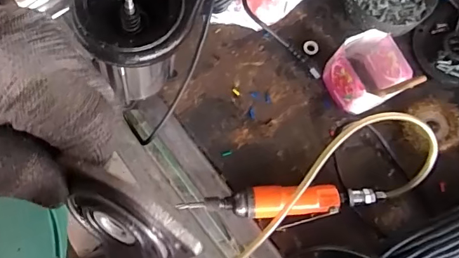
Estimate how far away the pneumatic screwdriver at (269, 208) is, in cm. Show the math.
Edge pixels: (182, 203), (386, 198)
Real size parallel to the image plane ≈ 28.2 cm
Apparent size = sqrt((386 - 182)^2 + (203 - 198)^2) = 204 px
Focal length ≈ 430 px
Depth = focal length * real size / apparent size = 430 * 28.2 / 204 = 59.4 cm
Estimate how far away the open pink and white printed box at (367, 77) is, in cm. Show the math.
Edge pixels: (327, 91), (400, 49)
Real size parallel to the image plane ≈ 12.2 cm
Apparent size = sqrt((400 - 327)^2 + (91 - 49)^2) = 84 px
Depth = focal length * real size / apparent size = 430 * 12.2 / 84 = 62.5 cm
